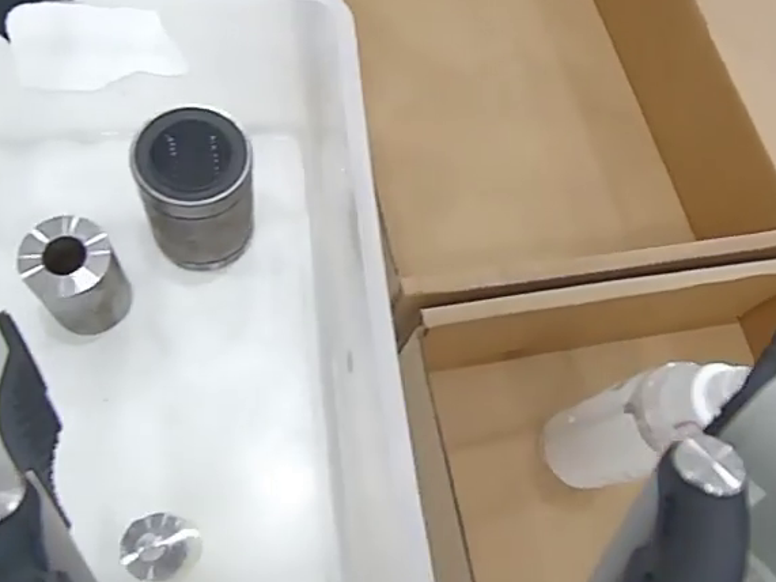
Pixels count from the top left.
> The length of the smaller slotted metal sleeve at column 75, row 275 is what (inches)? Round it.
2
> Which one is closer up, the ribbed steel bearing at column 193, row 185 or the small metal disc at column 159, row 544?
small metal disc
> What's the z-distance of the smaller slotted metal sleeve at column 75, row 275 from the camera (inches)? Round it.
11
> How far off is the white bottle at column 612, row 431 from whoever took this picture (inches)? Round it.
10
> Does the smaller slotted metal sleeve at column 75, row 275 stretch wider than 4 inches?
No
